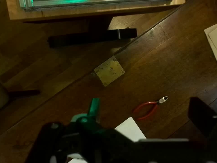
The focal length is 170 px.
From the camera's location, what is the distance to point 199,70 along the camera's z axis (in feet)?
1.849

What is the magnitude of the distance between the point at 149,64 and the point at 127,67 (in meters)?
0.074

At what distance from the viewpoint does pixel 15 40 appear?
4.011 ft

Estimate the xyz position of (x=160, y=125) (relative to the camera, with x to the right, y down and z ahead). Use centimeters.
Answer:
(17.8, 14.9, 55.8)

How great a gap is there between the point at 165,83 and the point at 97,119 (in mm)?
469

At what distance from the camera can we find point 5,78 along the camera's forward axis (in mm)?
1231

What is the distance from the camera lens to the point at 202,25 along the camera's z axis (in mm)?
559

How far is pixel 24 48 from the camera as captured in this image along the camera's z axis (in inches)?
48.50

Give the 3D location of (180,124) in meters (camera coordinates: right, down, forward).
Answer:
(0.250, 0.149, 0.566)

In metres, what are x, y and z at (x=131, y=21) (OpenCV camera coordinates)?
(0.184, -0.478, 1.312)

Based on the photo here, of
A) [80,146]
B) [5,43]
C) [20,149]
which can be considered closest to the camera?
[80,146]

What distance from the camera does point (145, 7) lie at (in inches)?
19.97

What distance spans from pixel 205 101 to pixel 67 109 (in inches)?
18.70

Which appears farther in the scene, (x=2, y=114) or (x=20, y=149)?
(x=2, y=114)

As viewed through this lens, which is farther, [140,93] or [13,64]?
[13,64]

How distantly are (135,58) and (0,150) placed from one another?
1.637 ft

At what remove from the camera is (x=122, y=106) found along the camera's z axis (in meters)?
0.541

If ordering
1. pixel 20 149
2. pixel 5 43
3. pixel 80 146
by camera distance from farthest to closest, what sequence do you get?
pixel 5 43, pixel 20 149, pixel 80 146

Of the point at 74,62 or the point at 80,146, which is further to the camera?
the point at 74,62

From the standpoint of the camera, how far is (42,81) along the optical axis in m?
1.253

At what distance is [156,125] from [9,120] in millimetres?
1117

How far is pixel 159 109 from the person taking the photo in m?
0.555

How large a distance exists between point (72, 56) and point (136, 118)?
866 mm
